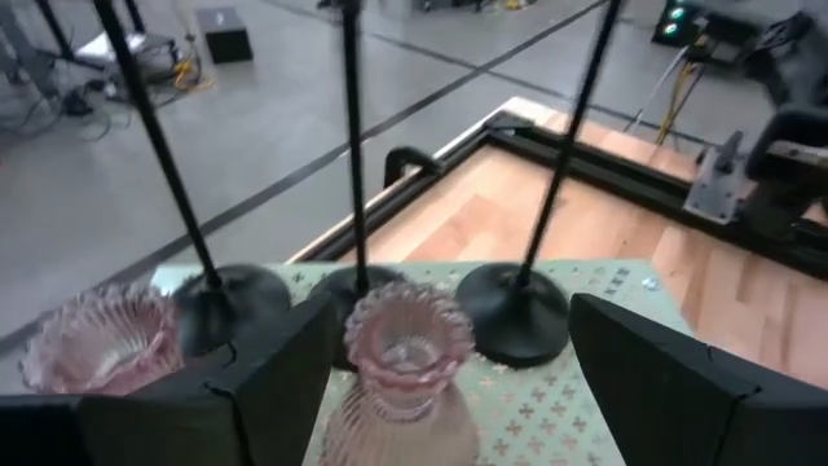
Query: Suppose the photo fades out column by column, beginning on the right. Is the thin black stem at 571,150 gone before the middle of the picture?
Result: yes
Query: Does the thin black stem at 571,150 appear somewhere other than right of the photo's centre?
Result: no
